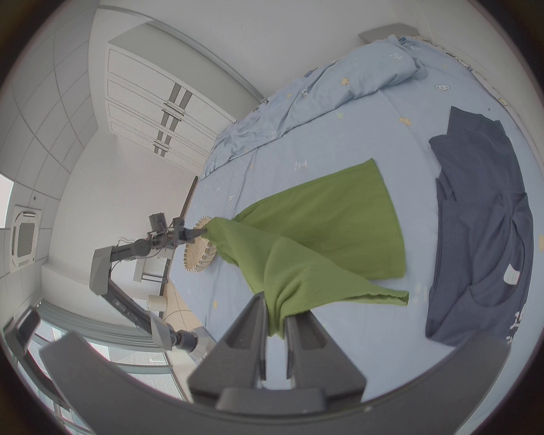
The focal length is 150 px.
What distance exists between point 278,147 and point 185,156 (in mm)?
1915

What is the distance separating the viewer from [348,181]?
31.9 cm

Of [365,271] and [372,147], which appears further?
[372,147]

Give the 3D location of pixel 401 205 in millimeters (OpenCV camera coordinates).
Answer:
(253, -25, 227)

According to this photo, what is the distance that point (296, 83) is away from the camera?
0.570 meters

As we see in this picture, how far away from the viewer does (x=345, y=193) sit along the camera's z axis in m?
0.314

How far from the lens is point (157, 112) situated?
1.087m

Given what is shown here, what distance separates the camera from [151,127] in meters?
1.309

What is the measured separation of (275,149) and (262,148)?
0.368 ft

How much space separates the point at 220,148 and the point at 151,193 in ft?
7.850

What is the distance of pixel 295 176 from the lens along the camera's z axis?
1.497 feet

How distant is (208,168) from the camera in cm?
114.7

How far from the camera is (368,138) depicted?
31.5 centimetres

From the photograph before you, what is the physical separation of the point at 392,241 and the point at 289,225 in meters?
0.240

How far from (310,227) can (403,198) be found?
8.25 inches

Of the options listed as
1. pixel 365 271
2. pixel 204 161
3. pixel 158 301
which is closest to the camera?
pixel 365 271

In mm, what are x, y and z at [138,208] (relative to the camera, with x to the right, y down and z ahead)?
(-2532, -187, 2204)

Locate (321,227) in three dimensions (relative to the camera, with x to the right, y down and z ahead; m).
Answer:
(0.113, 0.021, 0.323)

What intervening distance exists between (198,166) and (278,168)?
6.781 ft

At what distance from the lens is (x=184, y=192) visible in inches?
111.61

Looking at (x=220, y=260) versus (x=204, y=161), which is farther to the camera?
(x=204, y=161)

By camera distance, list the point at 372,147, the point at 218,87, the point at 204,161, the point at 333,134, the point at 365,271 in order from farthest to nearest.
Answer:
the point at 204,161
the point at 218,87
the point at 333,134
the point at 372,147
the point at 365,271

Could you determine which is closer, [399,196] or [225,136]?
[399,196]
